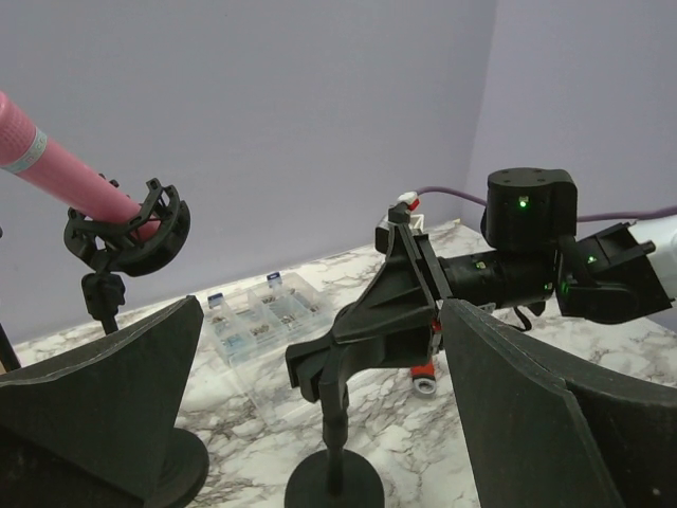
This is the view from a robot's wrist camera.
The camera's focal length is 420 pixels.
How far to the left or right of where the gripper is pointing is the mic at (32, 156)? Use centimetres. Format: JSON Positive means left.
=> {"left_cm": 20}
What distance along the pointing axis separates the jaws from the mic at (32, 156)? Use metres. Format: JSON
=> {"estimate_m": 0.15}
